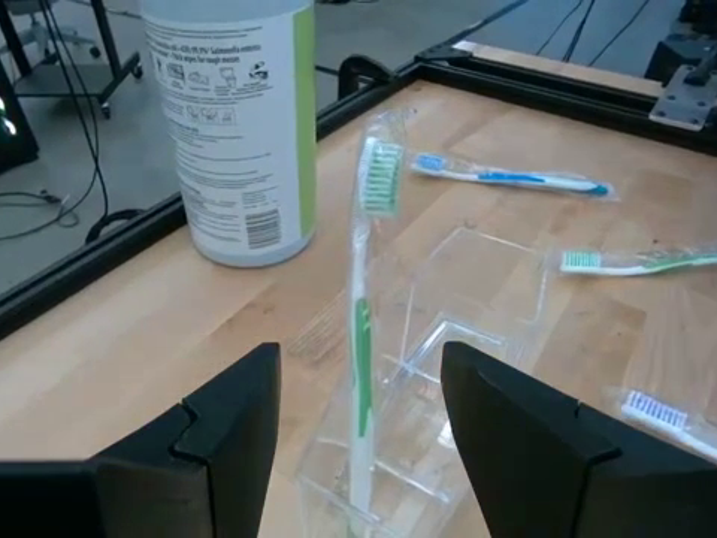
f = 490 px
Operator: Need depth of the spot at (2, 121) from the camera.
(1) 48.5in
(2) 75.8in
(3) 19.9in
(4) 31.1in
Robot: 2
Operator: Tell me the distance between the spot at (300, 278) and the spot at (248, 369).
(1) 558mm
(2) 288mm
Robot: 2
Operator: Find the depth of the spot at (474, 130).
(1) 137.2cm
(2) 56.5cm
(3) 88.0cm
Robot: 2
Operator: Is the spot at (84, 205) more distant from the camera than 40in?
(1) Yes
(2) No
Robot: 1
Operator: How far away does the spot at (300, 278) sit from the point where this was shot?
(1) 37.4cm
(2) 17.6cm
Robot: 1
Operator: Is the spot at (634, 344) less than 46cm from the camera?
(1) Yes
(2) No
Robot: 1
